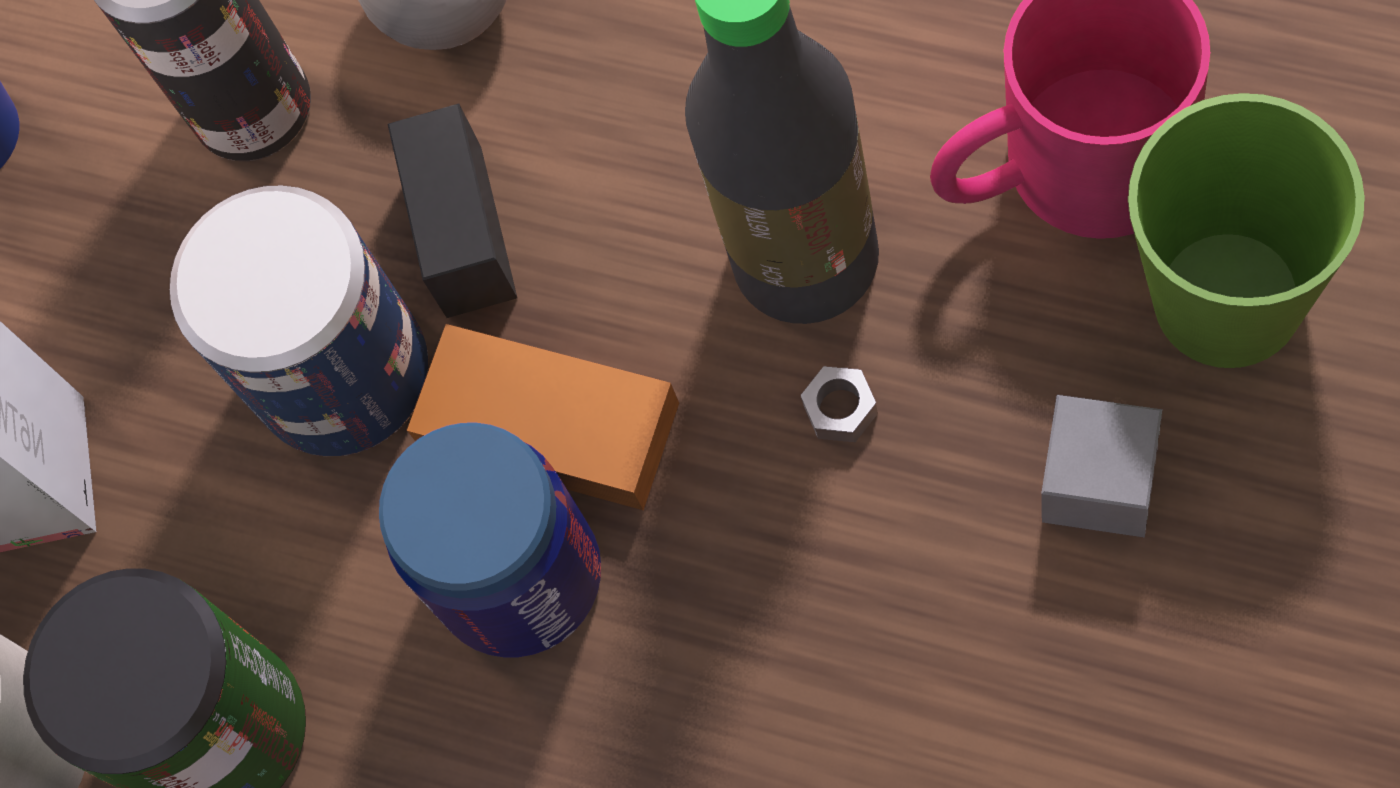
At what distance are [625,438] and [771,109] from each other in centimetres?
17.7

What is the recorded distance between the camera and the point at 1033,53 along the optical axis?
99.0 cm

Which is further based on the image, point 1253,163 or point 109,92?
point 109,92

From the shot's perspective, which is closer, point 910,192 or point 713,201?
point 713,201

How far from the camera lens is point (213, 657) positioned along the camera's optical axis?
2.905 feet

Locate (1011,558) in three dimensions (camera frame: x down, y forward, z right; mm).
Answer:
(63, 972, 120)

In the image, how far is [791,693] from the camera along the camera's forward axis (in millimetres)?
966

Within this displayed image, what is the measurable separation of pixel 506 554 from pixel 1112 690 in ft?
0.776

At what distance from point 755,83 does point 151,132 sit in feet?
1.144

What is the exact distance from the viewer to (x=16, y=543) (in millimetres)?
1021

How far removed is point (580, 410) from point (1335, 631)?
0.981ft

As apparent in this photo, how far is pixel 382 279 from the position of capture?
961 mm

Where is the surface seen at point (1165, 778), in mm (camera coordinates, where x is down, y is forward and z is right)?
(142, 936, 172)

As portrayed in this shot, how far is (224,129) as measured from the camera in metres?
1.038

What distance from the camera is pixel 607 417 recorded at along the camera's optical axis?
3.236 feet

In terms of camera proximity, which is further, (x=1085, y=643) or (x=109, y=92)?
(x=109, y=92)

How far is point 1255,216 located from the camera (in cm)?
98.2
